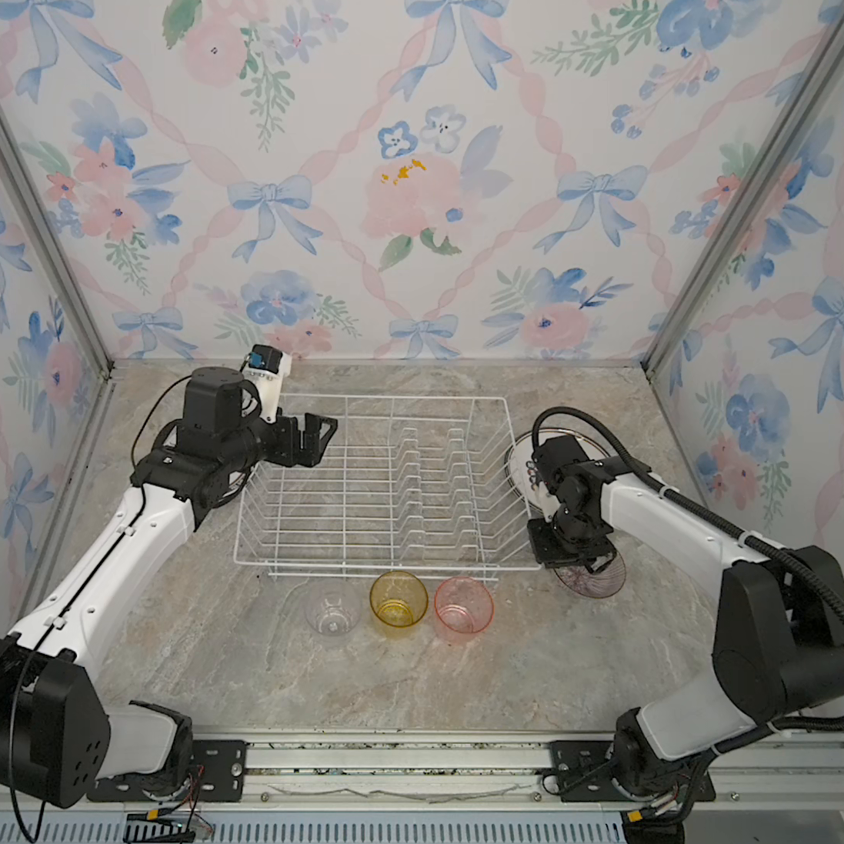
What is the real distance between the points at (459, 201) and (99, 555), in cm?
81.2
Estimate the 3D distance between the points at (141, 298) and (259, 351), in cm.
55.5
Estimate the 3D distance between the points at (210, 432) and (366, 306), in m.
0.627
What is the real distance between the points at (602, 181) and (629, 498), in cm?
61.2
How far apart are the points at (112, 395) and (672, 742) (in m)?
1.095
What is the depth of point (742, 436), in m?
0.998
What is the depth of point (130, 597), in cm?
49.0
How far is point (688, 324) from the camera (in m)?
1.137
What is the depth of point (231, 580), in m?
0.928
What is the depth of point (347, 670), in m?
0.841
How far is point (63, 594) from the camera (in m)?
0.459
